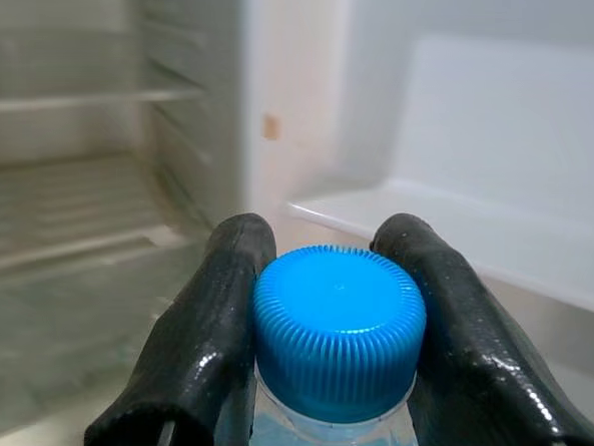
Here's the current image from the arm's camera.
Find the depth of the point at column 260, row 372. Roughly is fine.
7 centimetres.
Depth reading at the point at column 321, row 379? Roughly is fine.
6 centimetres.
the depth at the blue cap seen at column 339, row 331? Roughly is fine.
6 centimetres.
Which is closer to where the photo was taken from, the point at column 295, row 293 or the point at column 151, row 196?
The point at column 295, row 293.
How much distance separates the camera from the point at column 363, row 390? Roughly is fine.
6 centimetres.
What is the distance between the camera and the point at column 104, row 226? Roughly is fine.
41 centimetres.
